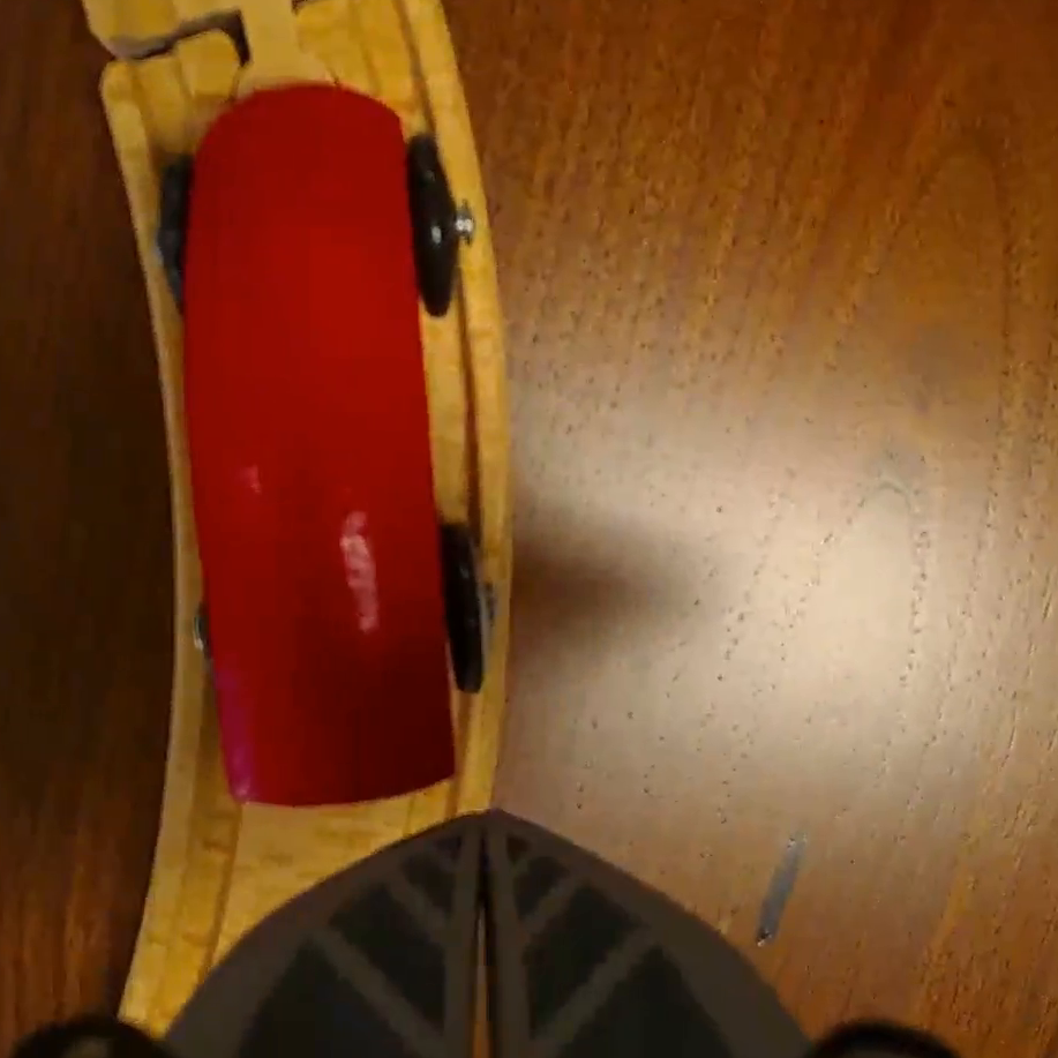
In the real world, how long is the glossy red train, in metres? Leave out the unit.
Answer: 0.076
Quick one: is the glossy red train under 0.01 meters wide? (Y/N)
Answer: N
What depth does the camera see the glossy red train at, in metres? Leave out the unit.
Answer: 0.110
